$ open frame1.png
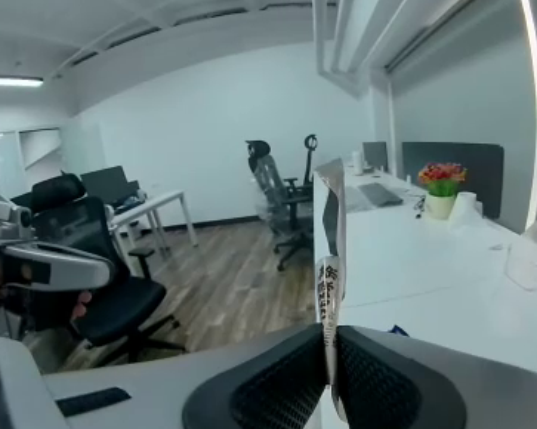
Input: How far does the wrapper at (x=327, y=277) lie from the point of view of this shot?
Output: 0.11 m
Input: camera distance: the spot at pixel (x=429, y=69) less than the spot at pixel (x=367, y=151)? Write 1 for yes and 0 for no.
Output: 1
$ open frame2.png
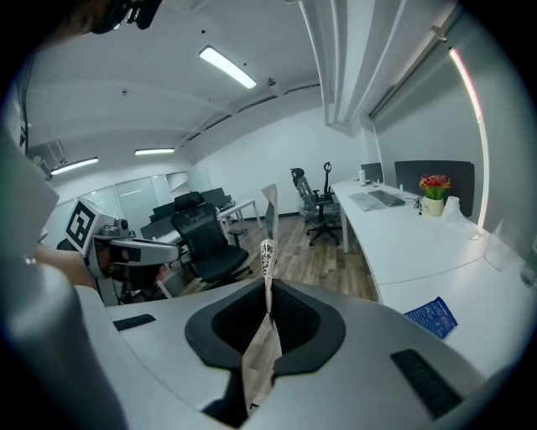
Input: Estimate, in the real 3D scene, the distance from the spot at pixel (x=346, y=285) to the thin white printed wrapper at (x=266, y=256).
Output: 1.30 m
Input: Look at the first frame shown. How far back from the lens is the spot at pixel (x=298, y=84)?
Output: 2.88 m
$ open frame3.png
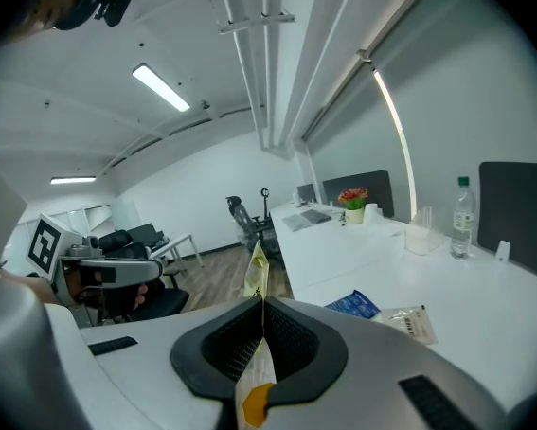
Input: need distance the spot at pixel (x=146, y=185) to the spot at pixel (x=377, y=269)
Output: 4.67 m
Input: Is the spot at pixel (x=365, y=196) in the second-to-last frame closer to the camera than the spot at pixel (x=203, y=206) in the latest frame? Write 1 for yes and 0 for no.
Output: 1
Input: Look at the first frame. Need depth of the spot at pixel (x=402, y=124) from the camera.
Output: 1.78 m
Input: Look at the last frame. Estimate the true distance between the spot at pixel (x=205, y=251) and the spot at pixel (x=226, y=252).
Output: 0.65 m
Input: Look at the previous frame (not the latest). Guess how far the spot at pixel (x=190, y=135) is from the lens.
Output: 3.74 m
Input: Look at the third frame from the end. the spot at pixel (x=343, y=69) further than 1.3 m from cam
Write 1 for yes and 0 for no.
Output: 1
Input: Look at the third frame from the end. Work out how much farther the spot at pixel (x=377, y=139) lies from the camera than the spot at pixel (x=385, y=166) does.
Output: 0.60 m
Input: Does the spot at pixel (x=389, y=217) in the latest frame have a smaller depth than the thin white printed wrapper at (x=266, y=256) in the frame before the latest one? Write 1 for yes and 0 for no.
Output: 0
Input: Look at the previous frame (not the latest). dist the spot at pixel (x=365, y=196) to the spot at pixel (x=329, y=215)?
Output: 0.77 m
